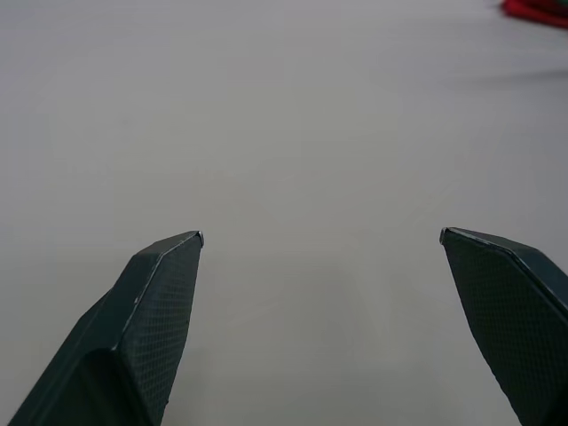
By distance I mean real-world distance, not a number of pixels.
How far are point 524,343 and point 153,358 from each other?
7.1 cm

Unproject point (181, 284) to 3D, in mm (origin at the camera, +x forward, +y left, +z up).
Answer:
(82, 24, -17)

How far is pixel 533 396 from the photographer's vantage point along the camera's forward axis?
2.51 inches

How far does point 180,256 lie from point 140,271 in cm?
1.5

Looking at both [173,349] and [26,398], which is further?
[173,349]

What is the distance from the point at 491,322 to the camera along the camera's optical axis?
0.253 feet

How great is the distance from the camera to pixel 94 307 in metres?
0.063

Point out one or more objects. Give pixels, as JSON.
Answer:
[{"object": "t-shirt", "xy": [536, 8]}]

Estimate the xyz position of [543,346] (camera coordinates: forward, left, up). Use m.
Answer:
(0.062, -0.047, -0.024)

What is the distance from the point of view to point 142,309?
63 mm

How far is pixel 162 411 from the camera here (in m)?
0.069

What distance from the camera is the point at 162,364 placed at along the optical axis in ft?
0.224

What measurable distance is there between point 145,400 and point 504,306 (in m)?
0.073

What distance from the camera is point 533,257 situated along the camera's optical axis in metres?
0.070

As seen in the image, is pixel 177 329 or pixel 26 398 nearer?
pixel 26 398

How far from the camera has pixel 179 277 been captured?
0.266 feet
